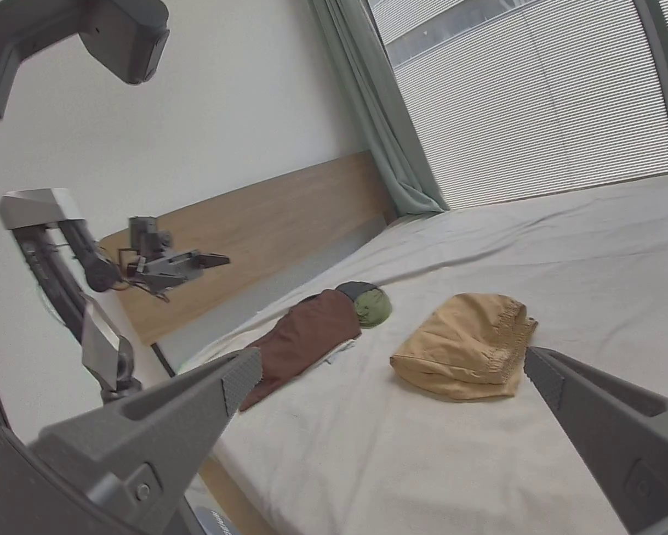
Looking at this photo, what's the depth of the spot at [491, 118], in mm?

About 1146 mm.

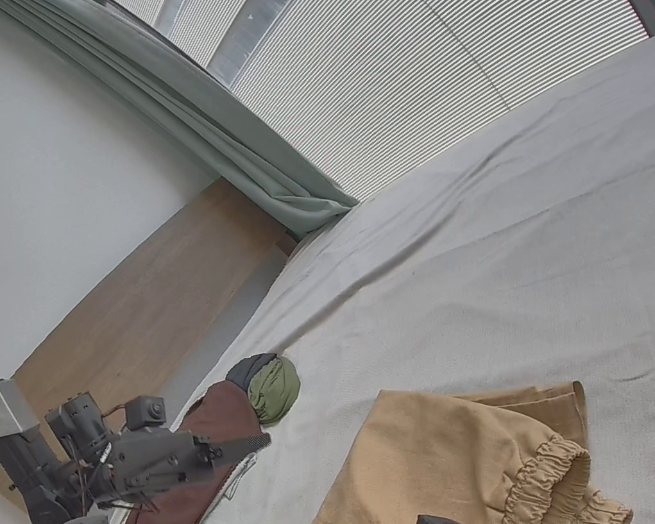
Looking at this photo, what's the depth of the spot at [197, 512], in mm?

About 395 mm.

